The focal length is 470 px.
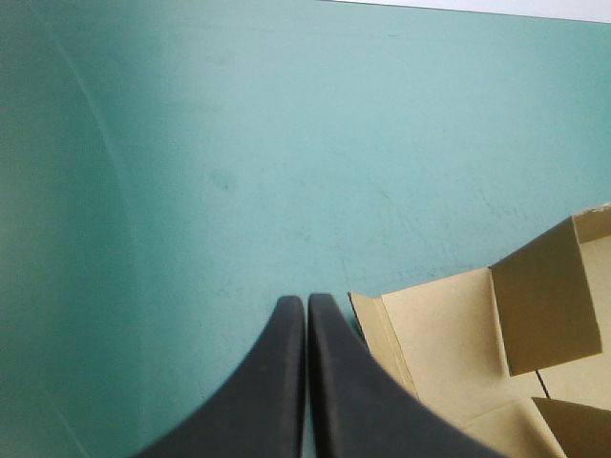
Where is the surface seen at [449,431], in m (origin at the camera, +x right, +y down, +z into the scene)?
(0.020, 0.030, 0.063)

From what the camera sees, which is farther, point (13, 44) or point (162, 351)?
point (13, 44)

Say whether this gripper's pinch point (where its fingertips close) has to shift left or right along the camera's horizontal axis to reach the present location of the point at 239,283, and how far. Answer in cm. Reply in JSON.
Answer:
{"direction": "left", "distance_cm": 4.8}

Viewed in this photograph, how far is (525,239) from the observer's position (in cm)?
42.8

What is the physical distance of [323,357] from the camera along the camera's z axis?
8.7 centimetres

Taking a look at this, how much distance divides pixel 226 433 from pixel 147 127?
1.234 ft

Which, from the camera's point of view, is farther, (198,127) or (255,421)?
(198,127)

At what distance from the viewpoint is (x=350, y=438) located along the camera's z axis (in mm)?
61

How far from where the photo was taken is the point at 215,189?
15.33 inches

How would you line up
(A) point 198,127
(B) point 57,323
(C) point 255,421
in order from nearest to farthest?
(C) point 255,421 < (B) point 57,323 < (A) point 198,127

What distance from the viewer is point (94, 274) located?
336 millimetres

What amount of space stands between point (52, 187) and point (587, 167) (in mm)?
499

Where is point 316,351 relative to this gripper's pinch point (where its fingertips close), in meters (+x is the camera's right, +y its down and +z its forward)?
(0.001, -0.003, -0.028)

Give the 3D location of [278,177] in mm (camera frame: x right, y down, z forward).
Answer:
(-20, -24, 408)

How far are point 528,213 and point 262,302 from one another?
10.48 inches

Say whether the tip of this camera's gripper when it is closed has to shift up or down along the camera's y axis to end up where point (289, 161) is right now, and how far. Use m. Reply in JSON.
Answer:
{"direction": "up", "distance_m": 0.071}

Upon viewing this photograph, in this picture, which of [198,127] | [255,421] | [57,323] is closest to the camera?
[255,421]

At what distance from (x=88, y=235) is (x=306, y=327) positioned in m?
0.294

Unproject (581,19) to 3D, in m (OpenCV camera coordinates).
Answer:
(0.366, -0.244, 0.623)

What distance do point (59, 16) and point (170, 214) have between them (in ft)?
0.766

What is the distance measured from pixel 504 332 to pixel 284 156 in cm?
22.7

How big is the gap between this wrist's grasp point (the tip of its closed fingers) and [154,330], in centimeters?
23.6

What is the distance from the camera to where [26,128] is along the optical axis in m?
0.382

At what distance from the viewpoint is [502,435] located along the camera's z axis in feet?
1.087

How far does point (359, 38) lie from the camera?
0.517 metres

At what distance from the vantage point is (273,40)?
0.489 m

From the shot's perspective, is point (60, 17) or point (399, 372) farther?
point (60, 17)
